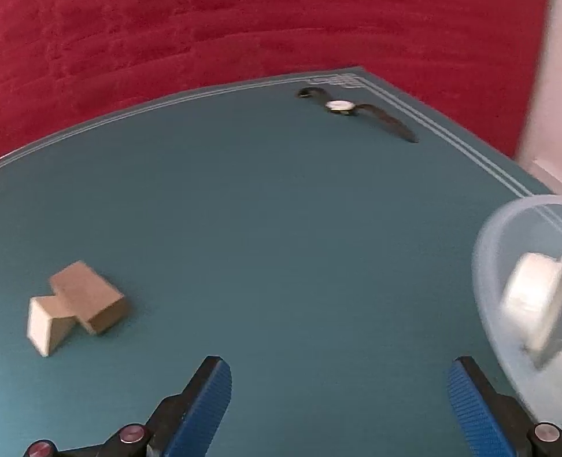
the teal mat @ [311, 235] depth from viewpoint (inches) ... 9.6
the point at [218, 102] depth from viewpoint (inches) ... 18.1
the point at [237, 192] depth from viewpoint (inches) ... 11.4
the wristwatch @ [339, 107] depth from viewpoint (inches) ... 16.0
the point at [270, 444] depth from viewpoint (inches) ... 5.5
